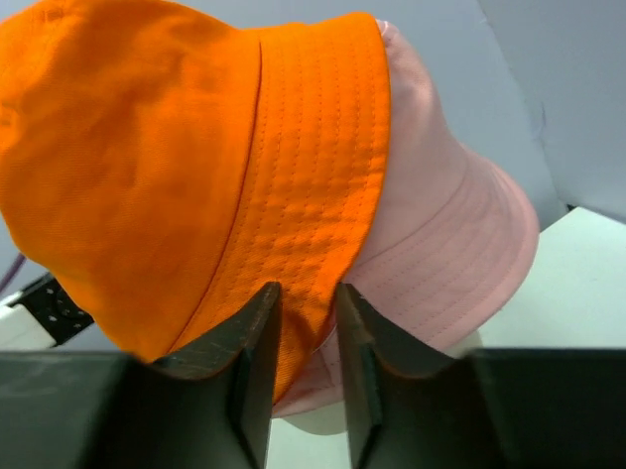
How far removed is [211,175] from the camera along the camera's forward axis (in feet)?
0.547

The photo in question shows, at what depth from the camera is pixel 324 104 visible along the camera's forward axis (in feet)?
0.549

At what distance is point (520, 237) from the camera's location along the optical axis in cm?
20.1

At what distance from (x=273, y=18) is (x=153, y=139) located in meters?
0.381

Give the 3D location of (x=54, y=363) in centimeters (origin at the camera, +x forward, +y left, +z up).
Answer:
(3.3, 2.3, -1.1)

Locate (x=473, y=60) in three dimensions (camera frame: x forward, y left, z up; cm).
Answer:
(53.3, -22.0, 23.8)

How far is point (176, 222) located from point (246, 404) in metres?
0.107

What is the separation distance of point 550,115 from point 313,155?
51.5 cm

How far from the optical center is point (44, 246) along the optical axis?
0.158 metres

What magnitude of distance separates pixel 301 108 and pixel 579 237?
0.560 m

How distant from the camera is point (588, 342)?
44.7 cm

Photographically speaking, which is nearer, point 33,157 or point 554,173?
point 33,157

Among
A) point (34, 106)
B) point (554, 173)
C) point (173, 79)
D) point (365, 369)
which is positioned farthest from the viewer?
point (554, 173)

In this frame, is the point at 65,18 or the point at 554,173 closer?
the point at 65,18

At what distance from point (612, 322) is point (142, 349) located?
50.8 cm

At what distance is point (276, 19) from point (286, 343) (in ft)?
1.468

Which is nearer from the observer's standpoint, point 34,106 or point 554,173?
point 34,106

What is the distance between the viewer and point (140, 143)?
0.537 feet

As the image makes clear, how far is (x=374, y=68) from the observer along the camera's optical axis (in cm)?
16.8

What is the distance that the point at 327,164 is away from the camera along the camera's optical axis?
164mm

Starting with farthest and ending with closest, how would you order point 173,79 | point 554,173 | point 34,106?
point 554,173
point 173,79
point 34,106

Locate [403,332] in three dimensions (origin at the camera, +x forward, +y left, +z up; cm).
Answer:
(9.2, -2.1, -2.3)

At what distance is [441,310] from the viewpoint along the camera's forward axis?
6.90 inches
